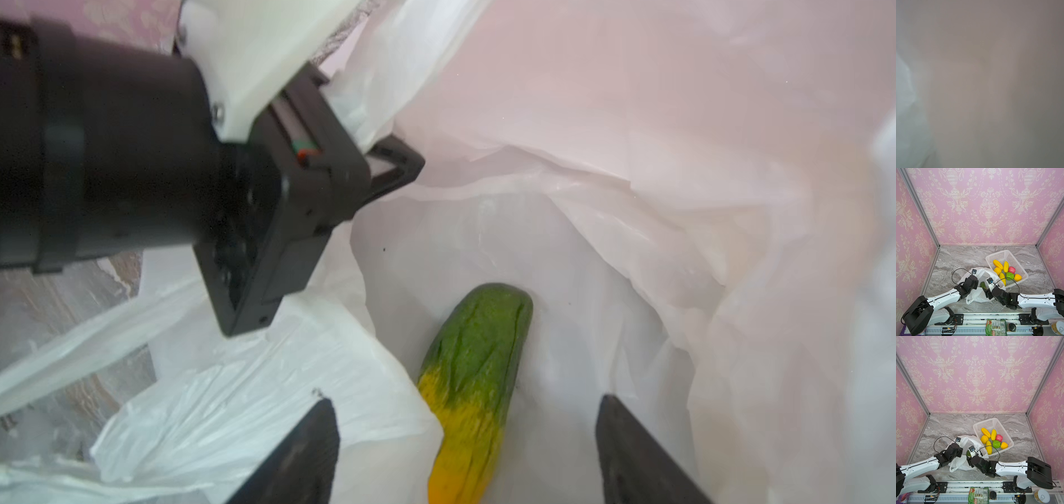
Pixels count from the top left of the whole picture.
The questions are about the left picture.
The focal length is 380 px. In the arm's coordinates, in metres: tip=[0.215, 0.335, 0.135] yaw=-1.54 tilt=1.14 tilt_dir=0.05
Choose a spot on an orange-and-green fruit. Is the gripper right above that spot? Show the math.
Orange-and-green fruit: at (476, 381)
Spot straight below the gripper: (470, 468)
Error right in the image ≈ 0.004 m
Error up in the image ≈ 0.036 m
Image right, in the arm's axes = (cos(yaw), sin(yaw)) = (cos(-1.54), sin(-1.54)) = (0.031, -1.000)
Image up, in the arm's axes = (-sin(yaw), cos(yaw)) = (1.000, 0.031)
Move = error right · image right + error up · image up = 0.004 · (0.031, -1.000) + 0.036 · (1.000, 0.031) = (0.036, -0.003) m
Target = tip + move = (0.215, 0.335) + (0.036, -0.003) = (0.251, 0.332) m
Distance to move = √(0.036² + (-0.003)²) = 0.036 m
Lined up (within 0.02 m)? 0.036 ≥ 0.02, so no
